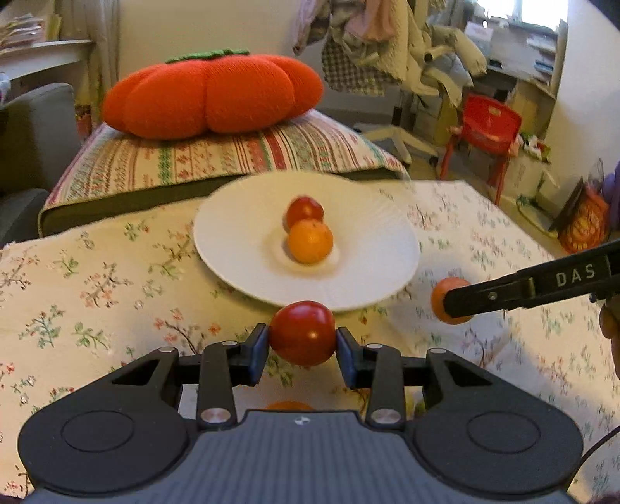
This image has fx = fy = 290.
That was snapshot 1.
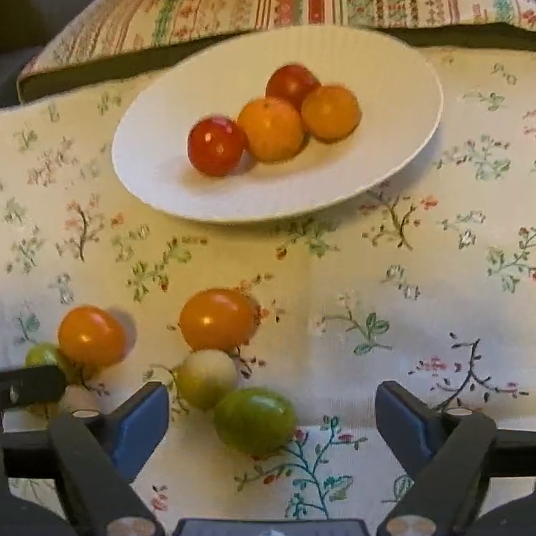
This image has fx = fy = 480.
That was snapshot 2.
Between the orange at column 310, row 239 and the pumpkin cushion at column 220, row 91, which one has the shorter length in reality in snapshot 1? orange
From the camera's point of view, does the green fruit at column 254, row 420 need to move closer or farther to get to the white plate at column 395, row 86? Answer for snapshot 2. farther
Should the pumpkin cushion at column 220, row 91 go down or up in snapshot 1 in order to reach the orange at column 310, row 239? down
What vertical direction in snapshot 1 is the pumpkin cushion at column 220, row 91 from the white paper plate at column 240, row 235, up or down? up
